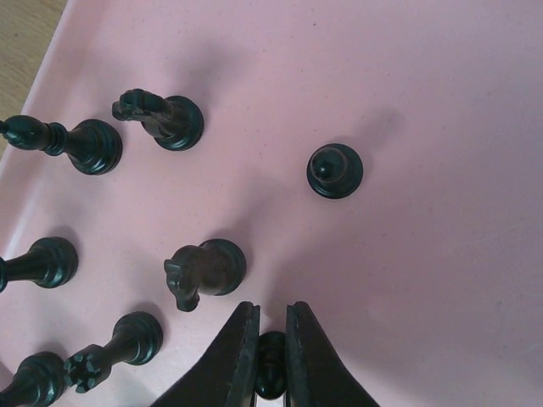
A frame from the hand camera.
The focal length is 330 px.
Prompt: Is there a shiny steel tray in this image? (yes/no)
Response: no

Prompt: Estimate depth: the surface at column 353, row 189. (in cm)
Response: 9cm

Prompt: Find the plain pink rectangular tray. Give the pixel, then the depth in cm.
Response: column 424, row 102, 9cm

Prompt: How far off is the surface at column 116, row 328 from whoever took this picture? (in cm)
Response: 11cm

